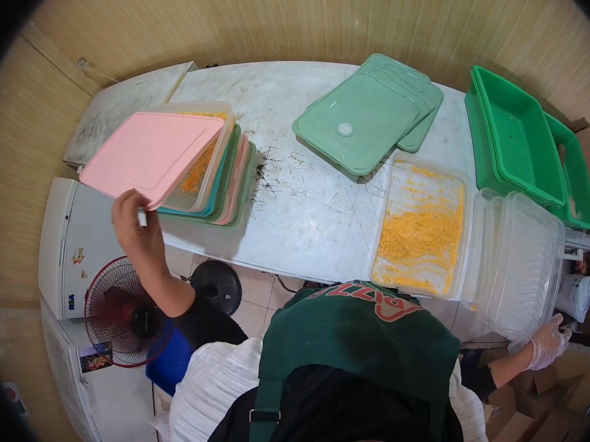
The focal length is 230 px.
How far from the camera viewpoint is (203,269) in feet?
4.621

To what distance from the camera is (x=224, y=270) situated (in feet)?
4.549

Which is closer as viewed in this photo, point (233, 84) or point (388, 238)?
point (388, 238)

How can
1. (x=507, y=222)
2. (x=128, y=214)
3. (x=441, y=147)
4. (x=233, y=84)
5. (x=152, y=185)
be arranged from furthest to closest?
(x=233, y=84), (x=441, y=147), (x=507, y=222), (x=152, y=185), (x=128, y=214)

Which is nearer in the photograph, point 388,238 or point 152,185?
point 152,185

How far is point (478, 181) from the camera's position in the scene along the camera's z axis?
445 mm

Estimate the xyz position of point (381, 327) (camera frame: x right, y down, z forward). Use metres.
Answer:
(0.092, 0.114, 0.210)

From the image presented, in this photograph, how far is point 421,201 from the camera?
18.52 inches

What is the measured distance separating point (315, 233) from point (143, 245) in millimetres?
355

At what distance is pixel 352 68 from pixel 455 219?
0.550 m

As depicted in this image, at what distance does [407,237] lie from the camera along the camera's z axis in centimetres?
43.9

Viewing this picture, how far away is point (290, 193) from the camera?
526mm

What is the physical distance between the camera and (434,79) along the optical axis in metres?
0.627

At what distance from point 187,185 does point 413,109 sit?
0.577 meters

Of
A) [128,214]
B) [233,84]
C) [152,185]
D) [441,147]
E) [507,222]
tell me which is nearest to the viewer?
[128,214]

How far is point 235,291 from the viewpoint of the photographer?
1.334 meters

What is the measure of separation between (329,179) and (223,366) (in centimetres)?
44.1

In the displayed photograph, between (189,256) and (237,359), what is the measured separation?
1.469 meters

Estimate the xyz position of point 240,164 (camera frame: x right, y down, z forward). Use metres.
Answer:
(-0.118, -0.122, 0.468)

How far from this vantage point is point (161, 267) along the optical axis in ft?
0.845

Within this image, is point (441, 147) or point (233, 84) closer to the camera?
point (441, 147)

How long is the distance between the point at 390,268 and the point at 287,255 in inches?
9.17

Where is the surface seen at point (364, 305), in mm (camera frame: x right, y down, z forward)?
(81, 100, 244)
